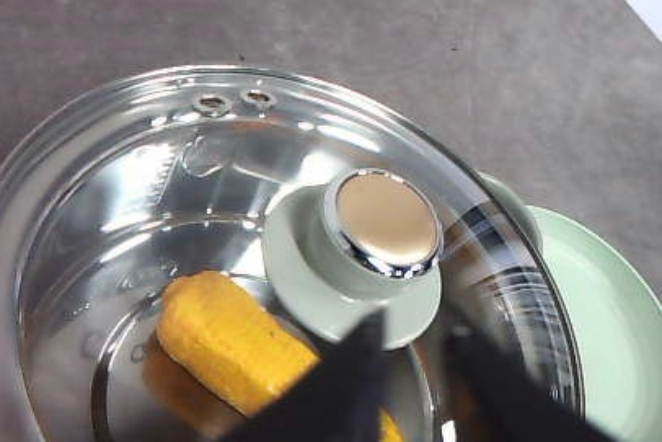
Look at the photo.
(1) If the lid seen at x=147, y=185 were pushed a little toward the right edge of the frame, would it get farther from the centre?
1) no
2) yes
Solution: 1) no
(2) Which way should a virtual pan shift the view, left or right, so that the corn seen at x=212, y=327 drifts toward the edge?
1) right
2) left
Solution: 1) right
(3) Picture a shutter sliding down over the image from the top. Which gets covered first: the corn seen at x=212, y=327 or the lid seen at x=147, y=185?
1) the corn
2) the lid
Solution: 2) the lid
